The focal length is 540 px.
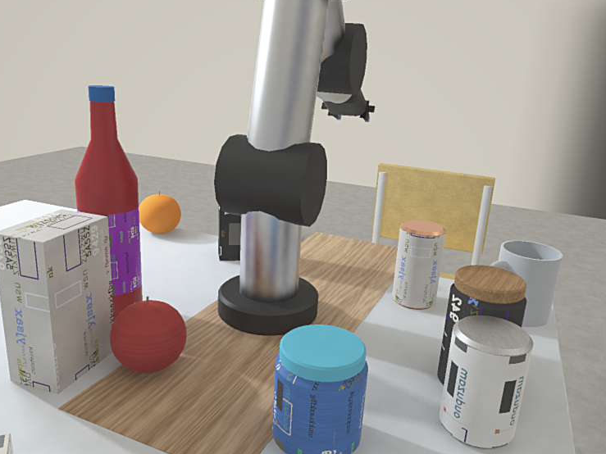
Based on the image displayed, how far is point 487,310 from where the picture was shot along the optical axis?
55.5 cm

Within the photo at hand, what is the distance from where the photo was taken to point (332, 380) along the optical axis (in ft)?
1.510

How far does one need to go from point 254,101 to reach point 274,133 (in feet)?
0.171

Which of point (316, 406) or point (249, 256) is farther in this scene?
point (249, 256)

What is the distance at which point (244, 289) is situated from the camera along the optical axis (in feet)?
2.388

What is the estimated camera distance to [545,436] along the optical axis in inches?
21.46

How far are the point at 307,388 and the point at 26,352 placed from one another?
1.013 ft

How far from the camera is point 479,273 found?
59.3 cm

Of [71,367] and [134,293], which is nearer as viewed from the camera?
[71,367]

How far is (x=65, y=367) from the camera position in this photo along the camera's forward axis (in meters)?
0.570

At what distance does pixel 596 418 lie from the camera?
2.005 metres

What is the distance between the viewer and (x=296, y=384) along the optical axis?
46.5 cm

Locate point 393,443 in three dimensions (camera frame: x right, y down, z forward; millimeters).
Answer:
(87, 210, 522)

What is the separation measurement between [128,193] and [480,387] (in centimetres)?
46.4

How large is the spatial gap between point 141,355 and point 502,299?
0.381 metres

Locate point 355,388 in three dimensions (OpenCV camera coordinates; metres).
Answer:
(0.046, 0.140, 0.471)

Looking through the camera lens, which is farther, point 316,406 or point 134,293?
point 134,293
